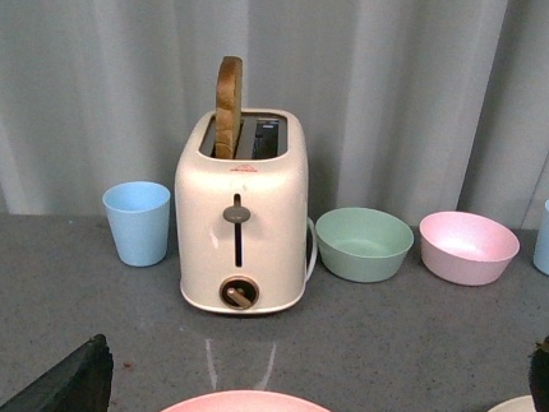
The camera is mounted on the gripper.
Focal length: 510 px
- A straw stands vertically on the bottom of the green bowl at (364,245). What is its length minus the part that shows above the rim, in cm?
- 4 cm
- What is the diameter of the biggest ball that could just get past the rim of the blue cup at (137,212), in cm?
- 7 cm
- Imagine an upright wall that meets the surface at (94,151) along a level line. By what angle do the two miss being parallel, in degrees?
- 2°
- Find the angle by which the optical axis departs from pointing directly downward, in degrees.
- 63°
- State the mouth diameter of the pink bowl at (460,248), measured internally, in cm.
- 11 cm
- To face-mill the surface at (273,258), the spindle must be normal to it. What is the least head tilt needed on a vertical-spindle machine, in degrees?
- 90°
